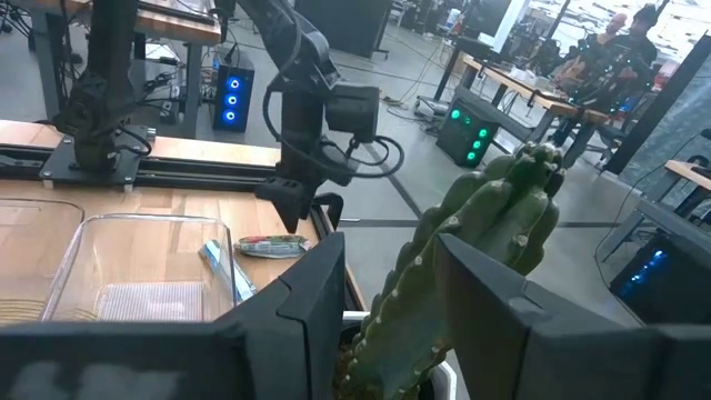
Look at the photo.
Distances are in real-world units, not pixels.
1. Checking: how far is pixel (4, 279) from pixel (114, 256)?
Roughly 0.4 feet.
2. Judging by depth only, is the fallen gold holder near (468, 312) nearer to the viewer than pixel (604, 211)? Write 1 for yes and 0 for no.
I can't answer that: there isn't a fallen gold holder in the photo.
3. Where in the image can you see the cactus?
(488, 222)
